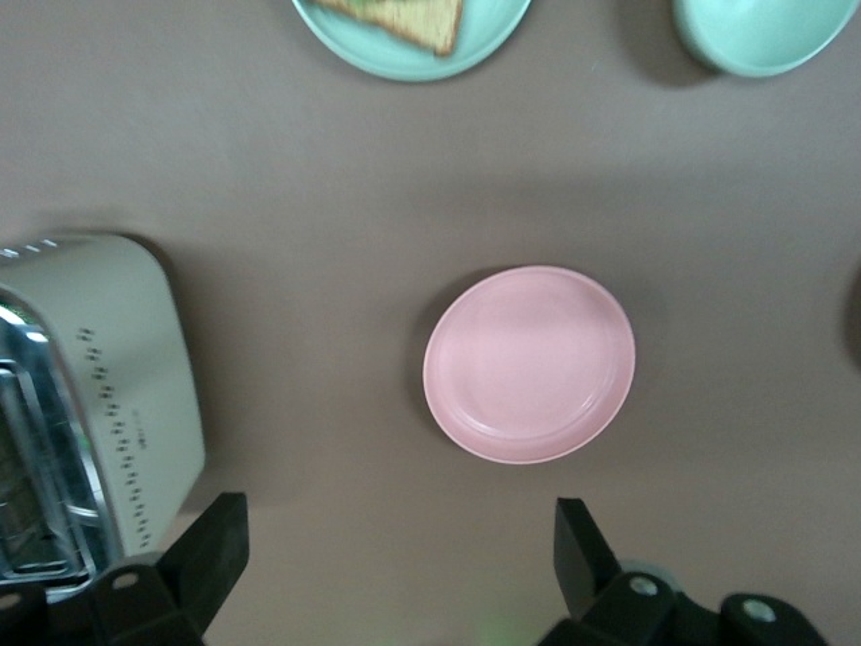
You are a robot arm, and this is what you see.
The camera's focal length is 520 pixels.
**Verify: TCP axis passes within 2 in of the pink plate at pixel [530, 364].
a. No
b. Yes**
a.

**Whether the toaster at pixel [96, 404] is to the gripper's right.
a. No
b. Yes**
a.

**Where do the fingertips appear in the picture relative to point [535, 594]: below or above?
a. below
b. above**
b.

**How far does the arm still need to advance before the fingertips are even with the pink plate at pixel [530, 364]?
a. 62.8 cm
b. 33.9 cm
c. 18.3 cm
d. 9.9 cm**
b.

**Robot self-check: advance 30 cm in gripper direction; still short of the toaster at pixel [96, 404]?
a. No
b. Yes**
a.

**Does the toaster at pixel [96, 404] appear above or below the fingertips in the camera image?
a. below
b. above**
b.

